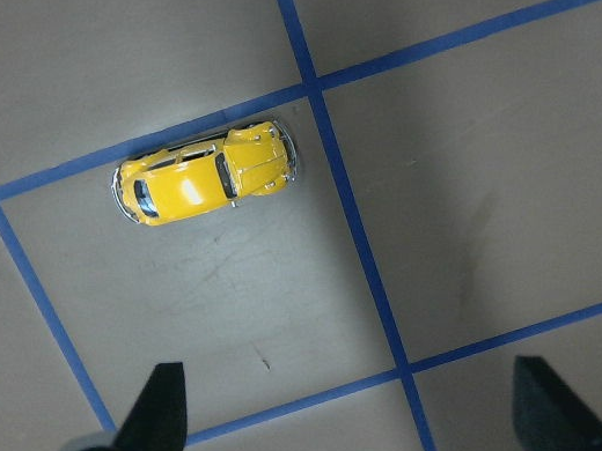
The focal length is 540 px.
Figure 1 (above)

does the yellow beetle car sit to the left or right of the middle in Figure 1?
Left.
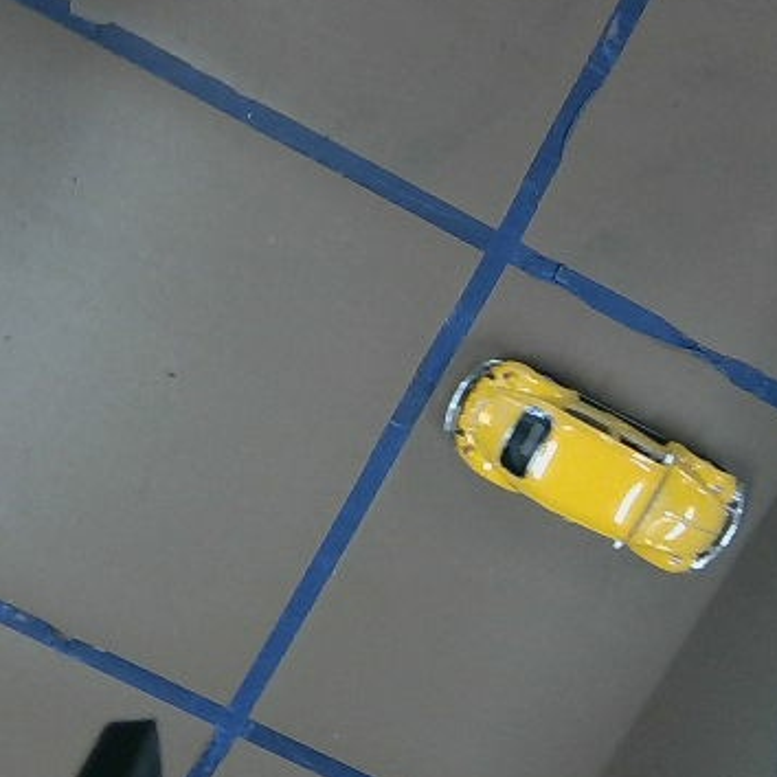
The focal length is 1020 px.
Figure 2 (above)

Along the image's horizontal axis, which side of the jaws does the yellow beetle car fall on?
Right.
